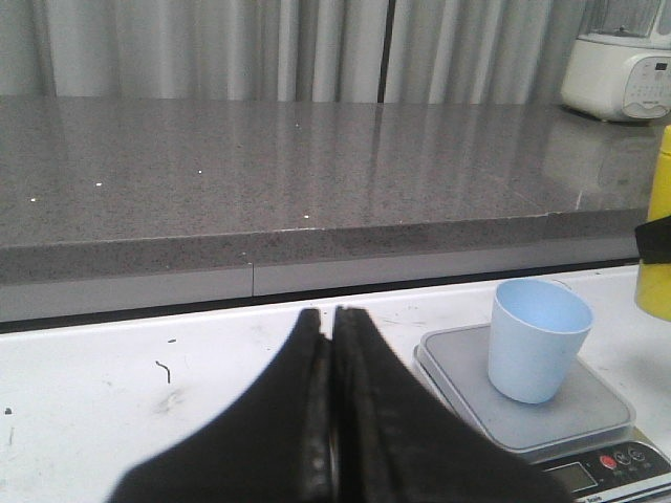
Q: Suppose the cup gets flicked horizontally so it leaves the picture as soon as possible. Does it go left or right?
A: right
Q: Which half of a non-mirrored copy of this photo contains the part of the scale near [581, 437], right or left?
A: right
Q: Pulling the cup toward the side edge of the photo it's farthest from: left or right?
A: left
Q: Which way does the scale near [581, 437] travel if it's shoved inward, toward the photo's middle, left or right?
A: left
